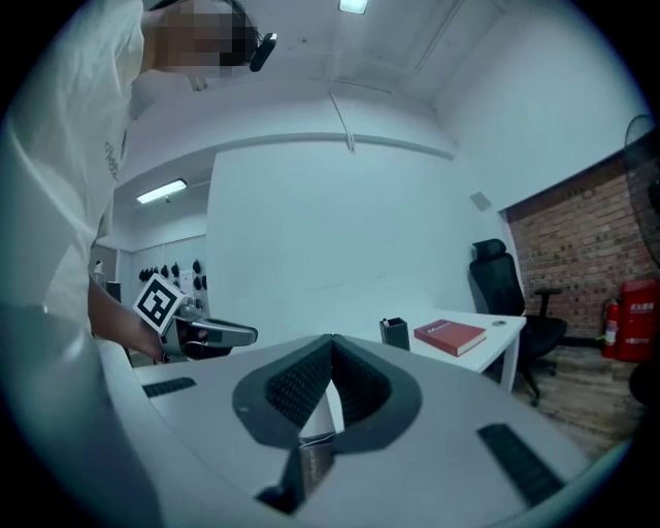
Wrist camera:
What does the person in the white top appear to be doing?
Operating a hand-held gripper device
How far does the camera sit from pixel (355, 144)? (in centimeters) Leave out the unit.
105.3
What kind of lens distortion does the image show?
Wide-angle fisheye distortion
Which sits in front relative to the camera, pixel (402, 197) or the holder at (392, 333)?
holder at (392, 333)
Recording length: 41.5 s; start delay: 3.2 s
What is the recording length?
41.5 s
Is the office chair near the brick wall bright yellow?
No, it's black
